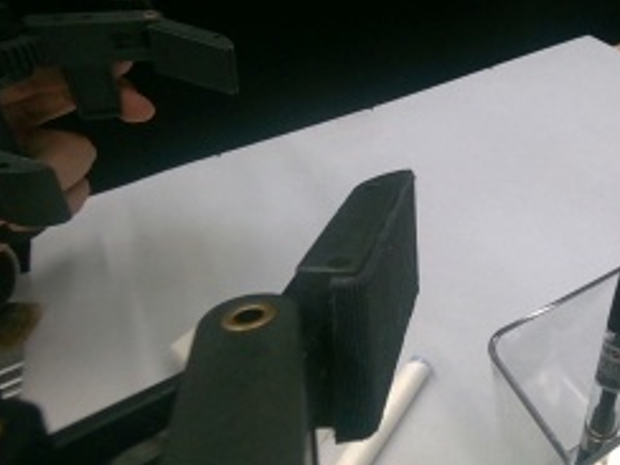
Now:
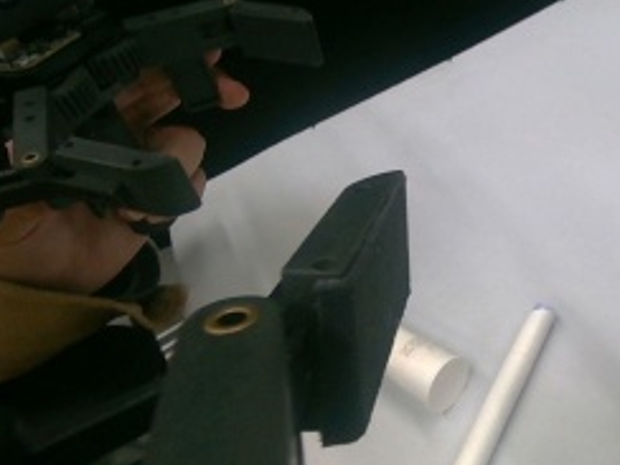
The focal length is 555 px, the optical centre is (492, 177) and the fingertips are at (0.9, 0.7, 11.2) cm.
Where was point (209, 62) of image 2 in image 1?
[116, 72]
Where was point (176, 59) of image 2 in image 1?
[79, 64]
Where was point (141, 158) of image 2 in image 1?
[8, 162]
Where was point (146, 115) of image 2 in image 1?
[32, 115]
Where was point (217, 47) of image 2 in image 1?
[128, 58]
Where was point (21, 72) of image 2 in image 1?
out of view
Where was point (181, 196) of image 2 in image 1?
[51, 208]
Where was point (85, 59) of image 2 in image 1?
out of view
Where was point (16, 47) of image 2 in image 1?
out of view
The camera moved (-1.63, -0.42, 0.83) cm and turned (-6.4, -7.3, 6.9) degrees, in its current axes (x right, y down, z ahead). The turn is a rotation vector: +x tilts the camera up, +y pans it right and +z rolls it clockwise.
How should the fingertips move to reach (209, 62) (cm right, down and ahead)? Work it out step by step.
Match in image 1: (116, 72)
Lens distortion: small, but there's too little parallax to triangulate reliably
Depth ≈ 26.4 cm
Right of the camera = (x - centre x) · depth / focal length = (209 - 492) · 26.4 / 555 = -13.5 cm
Down from the camera = (y - centre y) · depth / focal length = (62 - 177) · 26.4 / 555 = -5.5 cm
Offset = (right, down, depth) - fingertips = (-13.5, -5.5, 26.4) - (0.9, 0.7, 11.2) = (-14.4, -6.2, 15.2) cm
Between the fingers? no
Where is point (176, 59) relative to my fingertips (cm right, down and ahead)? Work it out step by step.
Match in image 1: (79, 64)
Lens distortion: too large to triangulate
Depth ≈ 25.1 cm
Right of the camera ≈ -14.5 cm
Down from the camera ≈ -5.4 cm
Offset = (right, down, depth) - fingertips = (-14.5, -5.4, 25.1) - (0.9, 0.7, 11.2) = (-15.4, -6.1, 13.9) cm
Between the fingers? no
